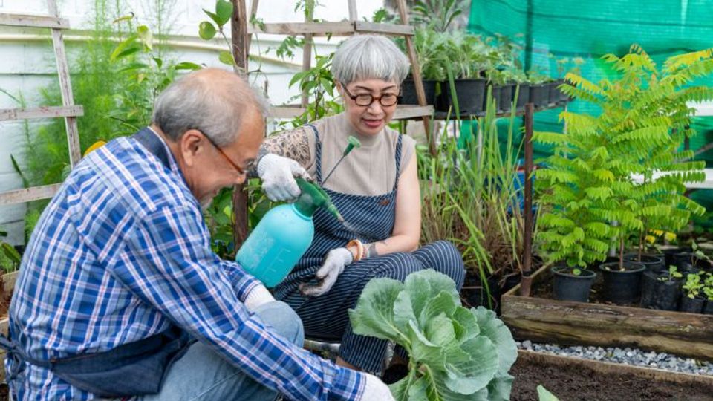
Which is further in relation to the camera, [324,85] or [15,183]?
[15,183]

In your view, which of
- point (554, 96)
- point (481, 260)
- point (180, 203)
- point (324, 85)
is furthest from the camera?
point (554, 96)

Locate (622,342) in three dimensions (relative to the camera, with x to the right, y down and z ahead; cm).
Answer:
(118, 63, 331)

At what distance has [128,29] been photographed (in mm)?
4590

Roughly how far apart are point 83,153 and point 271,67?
1796 millimetres

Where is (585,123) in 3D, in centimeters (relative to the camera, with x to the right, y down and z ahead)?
(108, -36, 350)

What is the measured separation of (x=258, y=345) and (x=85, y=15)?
3315 millimetres

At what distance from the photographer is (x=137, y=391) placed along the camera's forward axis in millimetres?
1760

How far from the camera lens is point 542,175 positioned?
140 inches

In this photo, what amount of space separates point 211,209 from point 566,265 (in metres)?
1.80

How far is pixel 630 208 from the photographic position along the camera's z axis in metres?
3.50

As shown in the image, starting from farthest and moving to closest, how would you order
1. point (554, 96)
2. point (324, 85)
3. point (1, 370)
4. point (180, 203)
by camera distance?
point (554, 96) > point (324, 85) > point (1, 370) > point (180, 203)

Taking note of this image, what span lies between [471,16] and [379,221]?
414 cm

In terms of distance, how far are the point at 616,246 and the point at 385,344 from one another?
1.73m

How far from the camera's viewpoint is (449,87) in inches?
187

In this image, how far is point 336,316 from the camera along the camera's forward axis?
9.08 ft

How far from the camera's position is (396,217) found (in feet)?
9.93

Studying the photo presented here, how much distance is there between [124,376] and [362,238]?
4.51ft

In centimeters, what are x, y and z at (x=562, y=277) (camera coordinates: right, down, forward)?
(98, 36, 354)

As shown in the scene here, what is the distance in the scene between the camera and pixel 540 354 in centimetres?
313

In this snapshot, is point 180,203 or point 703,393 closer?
point 180,203

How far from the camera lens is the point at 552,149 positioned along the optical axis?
12.8ft

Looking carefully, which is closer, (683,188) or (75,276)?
(75,276)
